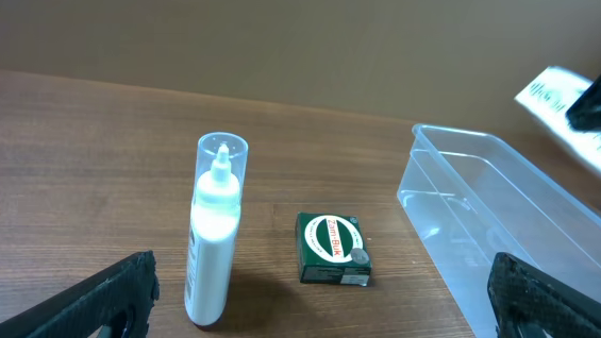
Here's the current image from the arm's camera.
### tool tip to the green box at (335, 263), distance please
(in mm)
I'd put it at 215 mm.

### Which way should I jog the tool to line it up with the white bottle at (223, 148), left or right?
Left for the white bottle.

### Can you confirm the container at (465, 204) lies to the right of the end effector?
Yes.

### If the gripper moves 300 mm in the direction it points, is it still short of the white bottle, or not?
No.

